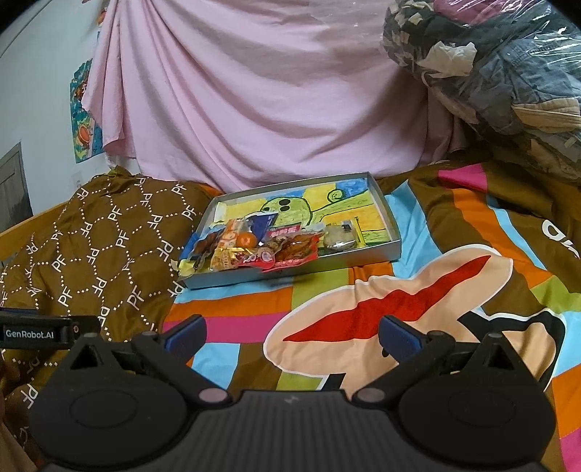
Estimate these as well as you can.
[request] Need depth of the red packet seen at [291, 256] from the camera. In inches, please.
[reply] 14.2 inches
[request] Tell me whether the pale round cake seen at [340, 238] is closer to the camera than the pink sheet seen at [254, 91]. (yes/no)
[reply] Yes
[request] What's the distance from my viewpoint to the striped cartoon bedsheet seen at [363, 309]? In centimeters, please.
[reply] 32.5 centimeters
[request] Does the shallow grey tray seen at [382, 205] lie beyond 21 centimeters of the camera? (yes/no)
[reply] Yes
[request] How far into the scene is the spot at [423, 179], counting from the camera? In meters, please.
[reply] 0.431 meters
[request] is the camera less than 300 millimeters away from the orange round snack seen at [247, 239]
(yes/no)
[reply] No
